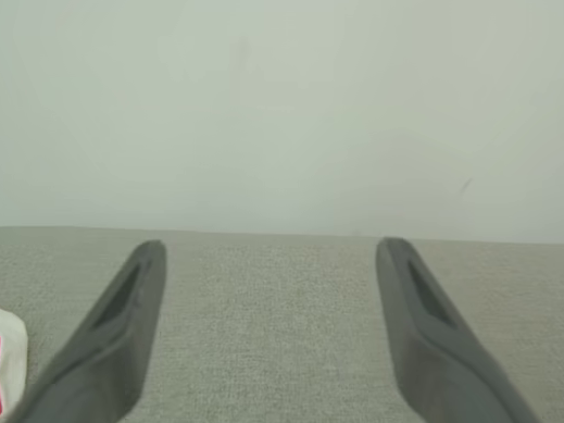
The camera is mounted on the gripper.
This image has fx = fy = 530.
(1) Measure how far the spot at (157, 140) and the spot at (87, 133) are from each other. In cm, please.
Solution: 7.6 cm
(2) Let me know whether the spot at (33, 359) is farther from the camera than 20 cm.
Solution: yes
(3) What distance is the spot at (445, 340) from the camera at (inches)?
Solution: 3.3 in
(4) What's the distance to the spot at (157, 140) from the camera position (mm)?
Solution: 584 mm
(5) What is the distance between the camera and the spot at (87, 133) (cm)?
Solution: 57.6 cm
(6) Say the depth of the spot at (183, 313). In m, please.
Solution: 0.332 m
